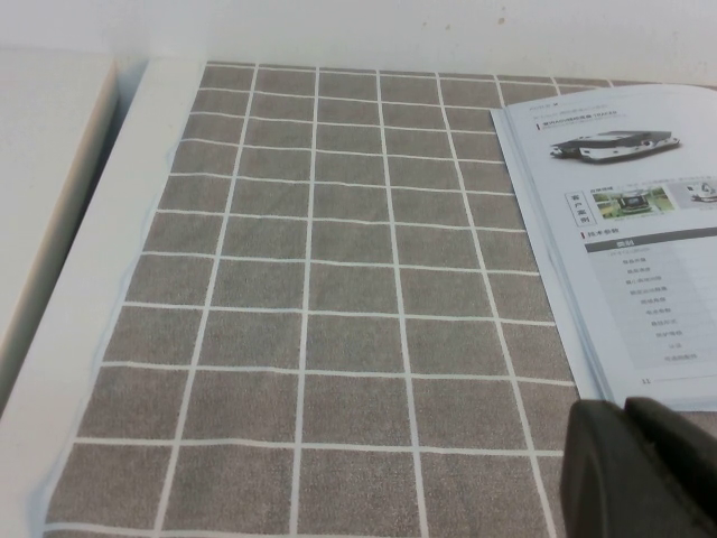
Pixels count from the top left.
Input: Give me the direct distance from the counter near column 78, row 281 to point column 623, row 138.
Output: Approximately 36.3cm
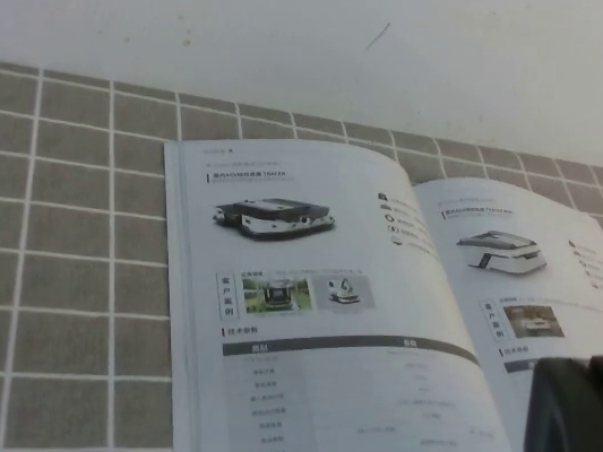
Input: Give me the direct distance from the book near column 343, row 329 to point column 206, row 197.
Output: Approximately 13.7cm
